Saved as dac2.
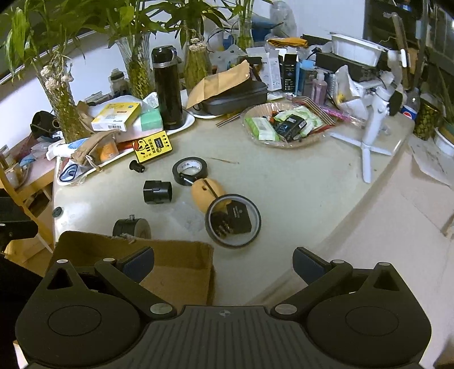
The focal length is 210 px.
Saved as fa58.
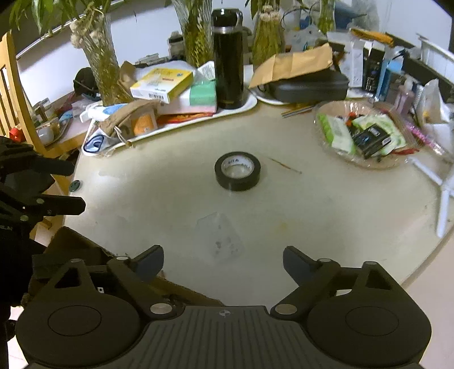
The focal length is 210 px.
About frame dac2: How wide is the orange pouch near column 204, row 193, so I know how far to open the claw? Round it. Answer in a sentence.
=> A gripper closing on the orange pouch near column 204, row 193 needs an opening of about 2 inches.
